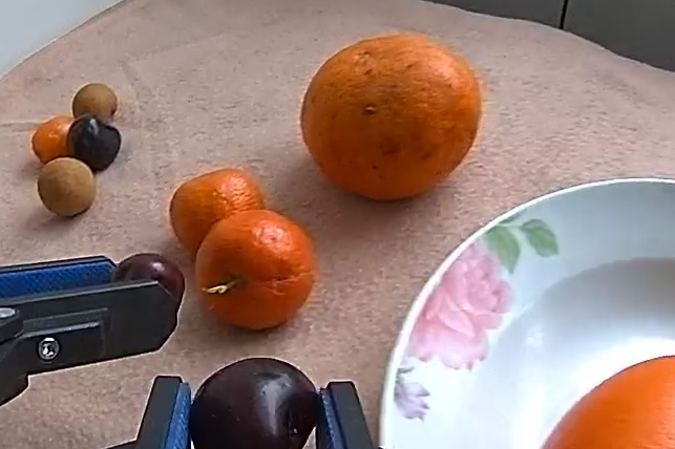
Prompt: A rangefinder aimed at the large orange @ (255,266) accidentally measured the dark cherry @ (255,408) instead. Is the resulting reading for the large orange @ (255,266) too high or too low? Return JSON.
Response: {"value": "too low"}

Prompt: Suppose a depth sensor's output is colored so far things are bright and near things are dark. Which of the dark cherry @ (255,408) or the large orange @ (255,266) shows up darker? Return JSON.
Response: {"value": "the dark cherry"}

